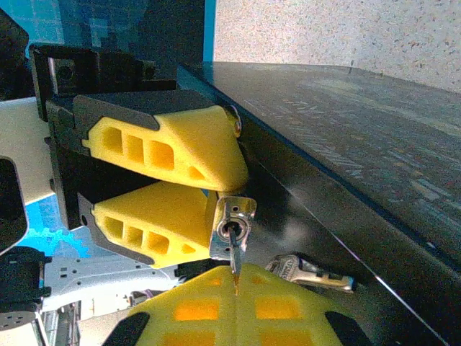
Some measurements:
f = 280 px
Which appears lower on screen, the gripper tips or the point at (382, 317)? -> the point at (382, 317)
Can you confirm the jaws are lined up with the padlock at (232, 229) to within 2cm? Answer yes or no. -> yes
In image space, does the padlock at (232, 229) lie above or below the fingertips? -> above
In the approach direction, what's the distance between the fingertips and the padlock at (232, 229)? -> 1.7cm
